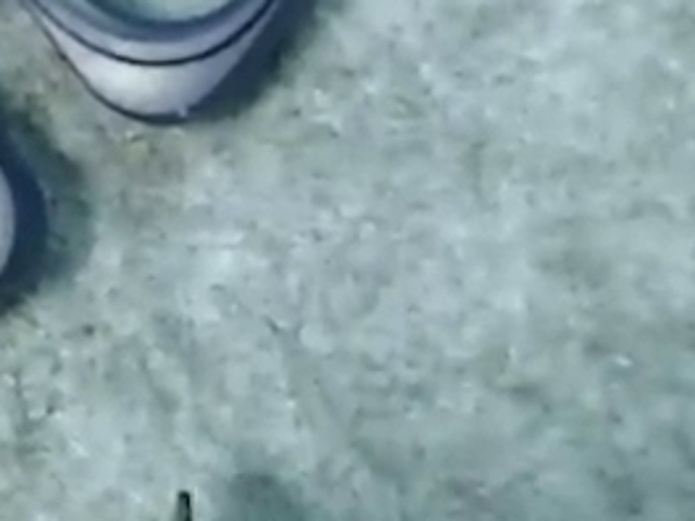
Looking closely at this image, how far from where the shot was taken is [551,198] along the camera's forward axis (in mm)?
113

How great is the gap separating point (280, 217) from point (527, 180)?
0.024 meters

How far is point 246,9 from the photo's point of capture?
0.105 metres

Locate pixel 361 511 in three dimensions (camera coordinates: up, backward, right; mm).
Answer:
(-25, -118, 1)

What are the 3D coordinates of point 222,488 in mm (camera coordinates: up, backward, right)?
(-23, -119, -13)

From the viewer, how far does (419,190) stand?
0.114m

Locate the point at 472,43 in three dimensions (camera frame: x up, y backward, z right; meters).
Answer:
(0.020, -0.113, 0.012)

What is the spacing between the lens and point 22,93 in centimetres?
11.8

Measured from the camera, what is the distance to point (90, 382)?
119 mm

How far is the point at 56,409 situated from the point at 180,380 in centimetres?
1.3

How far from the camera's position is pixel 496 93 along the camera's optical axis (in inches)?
4.44

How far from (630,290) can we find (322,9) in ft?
0.129

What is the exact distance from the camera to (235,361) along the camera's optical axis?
117 millimetres

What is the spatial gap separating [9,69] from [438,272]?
0.047 metres

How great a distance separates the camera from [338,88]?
0.374ft

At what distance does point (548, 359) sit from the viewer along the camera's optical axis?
0.115m

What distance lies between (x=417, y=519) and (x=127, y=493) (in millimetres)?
30
